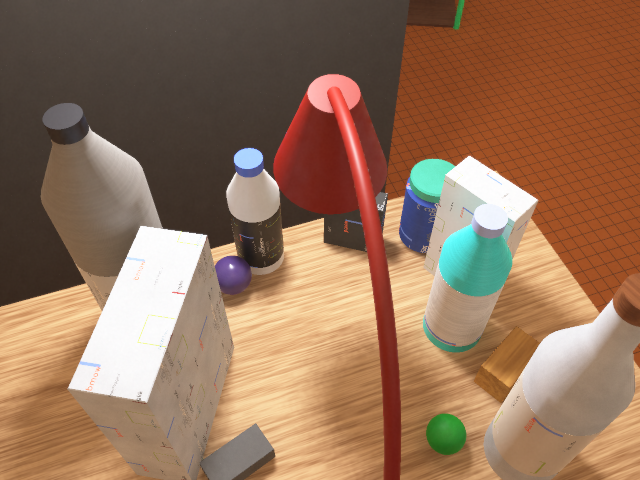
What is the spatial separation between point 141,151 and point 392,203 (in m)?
0.478

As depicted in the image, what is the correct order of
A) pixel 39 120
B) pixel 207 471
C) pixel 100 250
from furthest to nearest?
1. pixel 39 120
2. pixel 207 471
3. pixel 100 250

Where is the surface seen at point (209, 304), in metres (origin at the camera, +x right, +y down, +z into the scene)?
(-0.102, 0.059, 0.563)

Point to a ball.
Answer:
(233,274)

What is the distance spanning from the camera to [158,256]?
51.0 cm

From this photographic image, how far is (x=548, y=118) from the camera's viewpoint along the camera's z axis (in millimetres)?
1892

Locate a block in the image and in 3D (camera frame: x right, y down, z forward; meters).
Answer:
(506, 364), at (0.194, 0.130, 0.636)

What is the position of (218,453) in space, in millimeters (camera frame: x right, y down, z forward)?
(-99, 209, 598)

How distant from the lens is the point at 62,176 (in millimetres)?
487

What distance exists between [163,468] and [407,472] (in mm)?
238

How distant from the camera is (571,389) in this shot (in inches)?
17.64

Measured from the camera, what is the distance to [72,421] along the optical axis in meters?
0.641

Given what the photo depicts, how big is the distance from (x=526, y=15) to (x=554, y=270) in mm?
1761

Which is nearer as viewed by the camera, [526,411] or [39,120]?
[526,411]

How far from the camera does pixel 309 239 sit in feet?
2.577

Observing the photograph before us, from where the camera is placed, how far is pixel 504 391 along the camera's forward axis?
2.076 feet

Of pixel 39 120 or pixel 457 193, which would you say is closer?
pixel 457 193

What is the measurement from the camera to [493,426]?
1.945 feet

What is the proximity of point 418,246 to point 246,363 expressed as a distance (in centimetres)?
25.4
